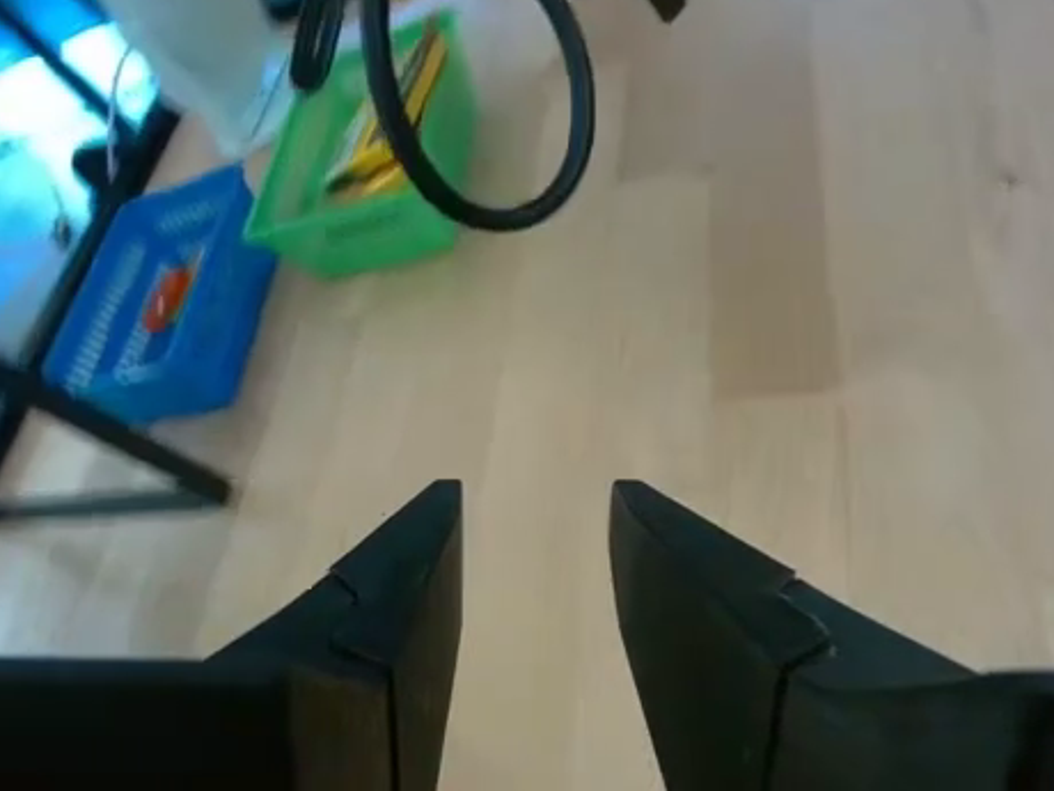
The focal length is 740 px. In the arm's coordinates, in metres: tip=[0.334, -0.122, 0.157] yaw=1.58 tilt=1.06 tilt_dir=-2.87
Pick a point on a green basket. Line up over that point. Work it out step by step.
Green basket: pixel (383, 230)
Going straight down, the gripper lands at: (723, 739)
Gap right in the image ≈ -0.117 m
Gap up in the image ≈ 0.252 m
Image right, in the arm's axes = (cos(yaw), sin(yaw)) = (cos(1.58), sin(1.58)) = (-0.009, 1.000)
Image up, in the arm's axes = (-sin(yaw), cos(yaw)) = (-1.000, -0.009)
Move = gap right × image right + gap up × image up = -0.117 × (-0.009, 1.000) + 0.252 × (-1.000, -0.009) = (-0.251, -0.119) m
New position = tip + move = (0.334, -0.122) + (-0.251, -0.119) = (0.083, -0.241) m
Distance to move = √((-0.251)² + (-0.119)²) = 0.278 m
Lined up to begin with (within 0.02 m)? 0.278 ≥ 0.02, so no
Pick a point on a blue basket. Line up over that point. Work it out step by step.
Blue basket: pixel (108, 345)
Going straight down, the gripper lands at: (723, 739)
Gap right in the image ≈ -0.322 m
Gap up in the image ≈ 0.255 m
Image right, in the arm's axes = (cos(yaw), sin(yaw)) = (cos(1.58), sin(1.58)) = (-0.009, 1.000)
Image up, in the arm's axes = (-sin(yaw), cos(yaw)) = (-1.000, -0.009)
Move = gap right × image right + gap up × image up = -0.322 × (-0.009, 1.000) + 0.255 × (-1.000, -0.009) = (-0.252, -0.324) m
New position = tip + move = (0.334, -0.122) + (-0.252, -0.324) = (0.082, -0.446) m
Distance to move = √((-0.252)² + (-0.324)²) = 0.410 m
Lined up to begin with (within 0.02 m)? 0.410 ≥ 0.02, so no
